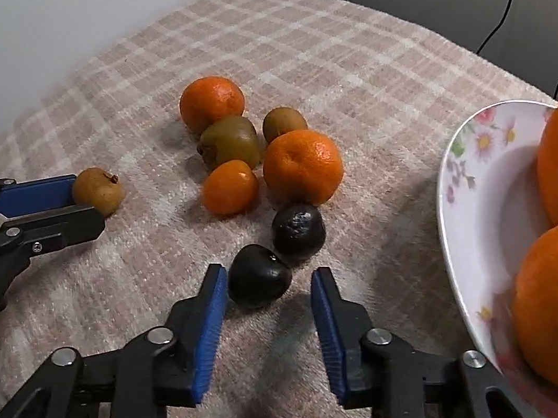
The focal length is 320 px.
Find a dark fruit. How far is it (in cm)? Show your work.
Pixel: (258, 275)
Edge pixels: (233, 259), (277, 298)
Size in the image = sqrt((277 - 233)^2 + (298 - 259)^2) = 59 px
True size: about 2.3 cm
Depth = focal length * true size / size in the image = 320 * 2.3 / 59 = 12.5 cm
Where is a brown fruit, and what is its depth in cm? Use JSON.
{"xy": [95, 188], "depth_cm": 15.8}
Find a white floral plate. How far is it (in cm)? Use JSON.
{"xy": [491, 216], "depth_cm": 12.9}
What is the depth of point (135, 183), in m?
0.181
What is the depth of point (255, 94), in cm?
21.8
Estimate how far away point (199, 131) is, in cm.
18.8
